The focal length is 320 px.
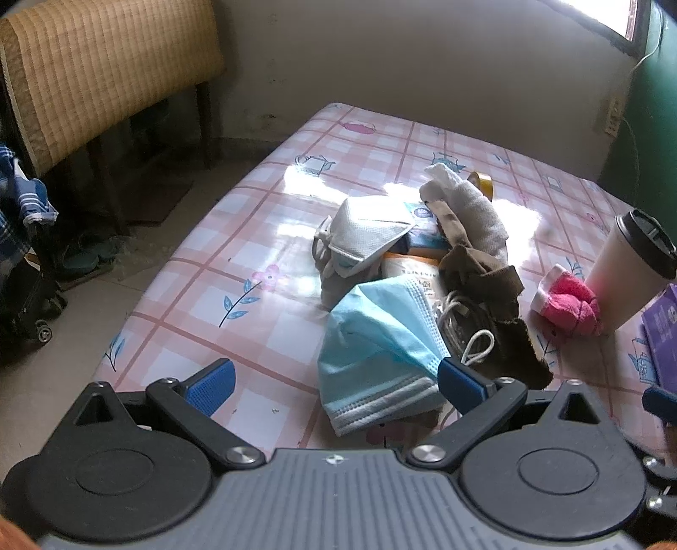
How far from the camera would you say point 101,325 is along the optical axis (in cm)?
67.7

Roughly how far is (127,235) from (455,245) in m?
1.03

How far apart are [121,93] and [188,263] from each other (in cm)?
69.8

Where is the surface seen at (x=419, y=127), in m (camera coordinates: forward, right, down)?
(0.546, 0.160, -0.316)

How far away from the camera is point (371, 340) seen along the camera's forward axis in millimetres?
183

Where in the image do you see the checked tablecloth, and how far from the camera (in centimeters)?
(262,220), 30.8 centimeters

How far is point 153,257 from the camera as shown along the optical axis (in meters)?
0.85

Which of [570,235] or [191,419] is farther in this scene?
[570,235]

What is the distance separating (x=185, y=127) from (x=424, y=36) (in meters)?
1.03

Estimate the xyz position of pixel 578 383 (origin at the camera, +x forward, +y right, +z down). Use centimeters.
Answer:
(8.1, 8.2, 3.2)

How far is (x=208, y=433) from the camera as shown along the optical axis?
6.7cm

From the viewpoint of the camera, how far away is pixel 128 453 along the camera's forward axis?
5.1 cm

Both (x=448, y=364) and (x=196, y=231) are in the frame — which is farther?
(x=196, y=231)

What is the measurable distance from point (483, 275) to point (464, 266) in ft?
0.06

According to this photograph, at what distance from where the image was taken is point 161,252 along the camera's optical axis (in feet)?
2.84

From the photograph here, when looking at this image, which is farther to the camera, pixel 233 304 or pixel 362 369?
pixel 233 304

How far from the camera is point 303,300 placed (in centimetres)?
24.5

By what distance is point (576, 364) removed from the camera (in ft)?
0.73
